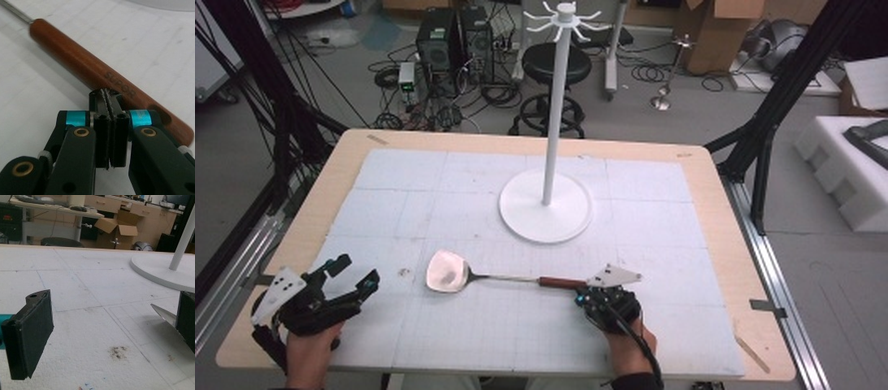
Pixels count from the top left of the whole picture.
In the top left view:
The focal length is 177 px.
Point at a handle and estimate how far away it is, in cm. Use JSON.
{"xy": [83, 61], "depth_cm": 11.7}
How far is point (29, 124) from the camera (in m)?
0.111
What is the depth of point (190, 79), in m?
0.127
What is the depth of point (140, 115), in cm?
8.1
